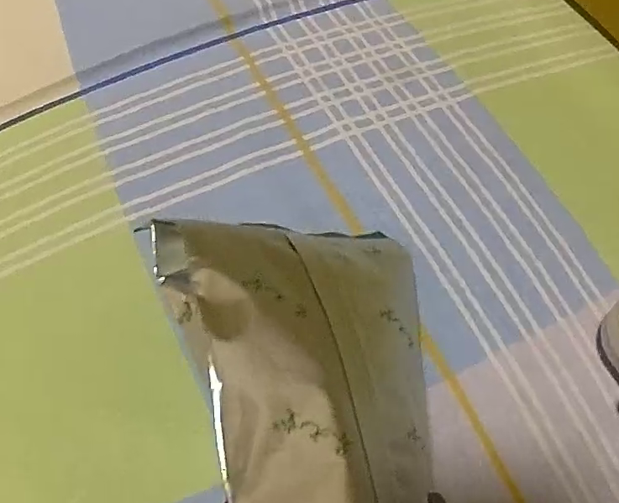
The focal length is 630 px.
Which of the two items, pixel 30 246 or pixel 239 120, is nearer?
pixel 30 246

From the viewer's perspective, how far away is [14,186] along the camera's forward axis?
223mm

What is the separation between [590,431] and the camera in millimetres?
177

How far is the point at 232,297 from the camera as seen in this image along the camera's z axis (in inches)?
4.52

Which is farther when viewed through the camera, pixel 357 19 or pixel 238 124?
pixel 357 19

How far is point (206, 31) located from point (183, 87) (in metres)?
0.035

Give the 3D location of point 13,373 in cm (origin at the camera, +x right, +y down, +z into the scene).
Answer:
(-9.7, 3.6, 18.6)

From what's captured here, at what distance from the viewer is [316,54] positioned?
256 mm

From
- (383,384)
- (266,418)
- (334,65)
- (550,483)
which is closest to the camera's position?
(266,418)

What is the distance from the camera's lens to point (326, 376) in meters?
0.112

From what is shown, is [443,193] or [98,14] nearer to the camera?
[443,193]

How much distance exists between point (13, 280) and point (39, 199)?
3.4 cm

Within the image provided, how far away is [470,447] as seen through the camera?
0.175 meters

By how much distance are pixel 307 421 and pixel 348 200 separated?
4.89 inches

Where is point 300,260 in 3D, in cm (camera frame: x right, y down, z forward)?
(-0.2, 0.2, 13.1)

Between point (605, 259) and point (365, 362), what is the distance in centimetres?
12.8

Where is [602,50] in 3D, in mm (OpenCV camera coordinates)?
(137, -101, 268)

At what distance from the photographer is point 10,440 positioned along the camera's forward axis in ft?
0.574

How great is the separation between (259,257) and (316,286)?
13 millimetres

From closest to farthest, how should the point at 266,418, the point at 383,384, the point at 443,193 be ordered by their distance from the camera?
the point at 266,418
the point at 383,384
the point at 443,193

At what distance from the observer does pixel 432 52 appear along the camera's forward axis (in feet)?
0.850

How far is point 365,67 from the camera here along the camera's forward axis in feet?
0.831

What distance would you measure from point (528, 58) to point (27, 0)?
0.793 feet
